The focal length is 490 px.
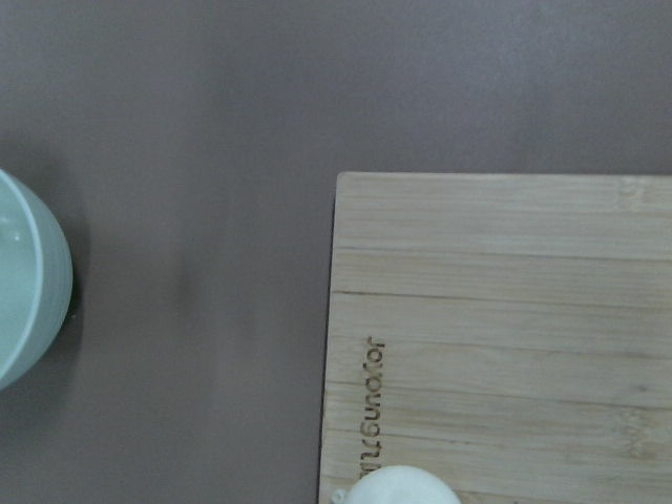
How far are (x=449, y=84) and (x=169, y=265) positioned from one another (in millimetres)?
188

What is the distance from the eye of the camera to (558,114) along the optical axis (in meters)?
0.258

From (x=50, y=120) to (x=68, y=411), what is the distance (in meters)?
0.178

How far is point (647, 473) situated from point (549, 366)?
6.2 cm

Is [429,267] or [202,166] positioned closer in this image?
[429,267]

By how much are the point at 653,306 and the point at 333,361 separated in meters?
0.157

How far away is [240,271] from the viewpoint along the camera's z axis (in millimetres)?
273

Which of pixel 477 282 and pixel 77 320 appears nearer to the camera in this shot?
pixel 477 282

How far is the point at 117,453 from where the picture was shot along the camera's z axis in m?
0.271

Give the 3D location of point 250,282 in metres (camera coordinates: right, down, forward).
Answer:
(-0.049, 0.018, 0.271)

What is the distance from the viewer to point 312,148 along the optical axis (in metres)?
0.276

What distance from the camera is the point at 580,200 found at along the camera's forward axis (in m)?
0.242

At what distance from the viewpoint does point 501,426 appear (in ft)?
0.770

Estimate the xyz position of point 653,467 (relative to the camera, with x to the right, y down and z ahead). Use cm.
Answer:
(14.5, 10.0, 22.1)

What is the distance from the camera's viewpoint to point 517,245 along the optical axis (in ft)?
0.800

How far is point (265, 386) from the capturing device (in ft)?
0.861

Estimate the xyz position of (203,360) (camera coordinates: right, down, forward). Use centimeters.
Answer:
(-7.5, 6.1, 27.0)

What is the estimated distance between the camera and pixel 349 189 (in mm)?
261

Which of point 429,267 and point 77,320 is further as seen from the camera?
point 77,320

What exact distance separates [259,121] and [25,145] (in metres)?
0.152

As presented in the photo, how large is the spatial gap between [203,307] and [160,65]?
151mm
